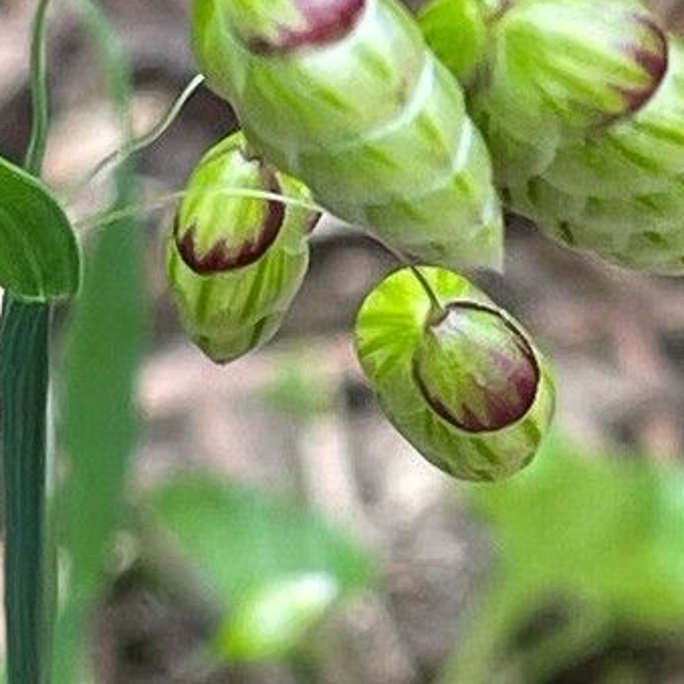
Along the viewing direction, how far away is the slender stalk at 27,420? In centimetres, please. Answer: The slender stalk at 27,420 sits about 13.3 centimetres away.
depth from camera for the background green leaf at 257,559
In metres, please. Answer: Depth: 0.210 metres.
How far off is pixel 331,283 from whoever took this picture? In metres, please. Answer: Looks like 0.248 metres.
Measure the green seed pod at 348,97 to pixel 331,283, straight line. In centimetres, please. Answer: I get 12.6 centimetres.
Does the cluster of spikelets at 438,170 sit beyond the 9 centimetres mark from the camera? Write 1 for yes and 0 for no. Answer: 1
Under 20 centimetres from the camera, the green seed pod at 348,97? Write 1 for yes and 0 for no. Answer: 1
